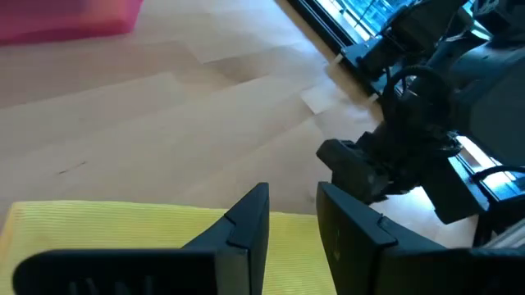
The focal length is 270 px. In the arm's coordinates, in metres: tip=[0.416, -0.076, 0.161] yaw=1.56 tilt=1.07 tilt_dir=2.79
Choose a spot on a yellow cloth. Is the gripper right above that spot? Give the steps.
Yellow cloth: pixel (57, 224)
Spot straight below the gripper: (177, 270)
Offset right in the image ≈ -0.096 m
Offset up in the image ≈ 0.023 m
Image right, in the arm's axes = (cos(yaw), sin(yaw)) = (cos(1.56), sin(1.56)) = (0.011, 1.000)
Image up, in the arm's axes = (-sin(yaw), cos(yaw)) = (-1.000, 0.011)
Move = offset right · image right + offset up · image up = -0.096 · (0.011, 1.000) + 0.023 · (-1.000, 0.011) = (-0.024, -0.096) m
Goal = tip + move = (0.416, -0.076) + (-0.024, -0.096) = (0.392, -0.172) m
Length of the move = √((-0.024)² + (-0.096)²) = 0.099 m
Lined up (within 0.02 m)? 0.099 ≥ 0.02, so no
